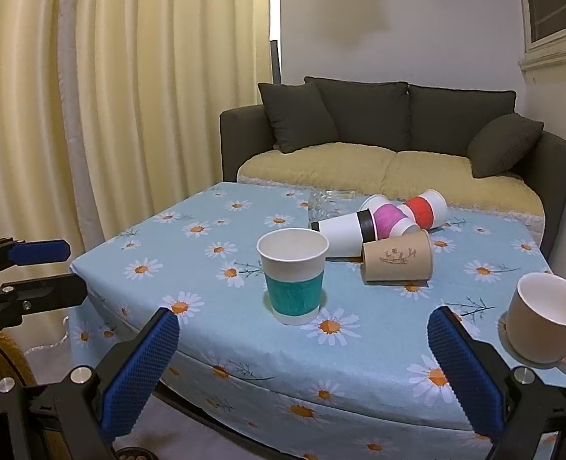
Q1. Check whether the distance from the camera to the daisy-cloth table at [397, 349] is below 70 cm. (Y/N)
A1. Y

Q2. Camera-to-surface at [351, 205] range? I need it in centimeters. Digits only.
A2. 52.9

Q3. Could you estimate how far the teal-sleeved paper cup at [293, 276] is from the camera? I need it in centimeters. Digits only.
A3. 29.7

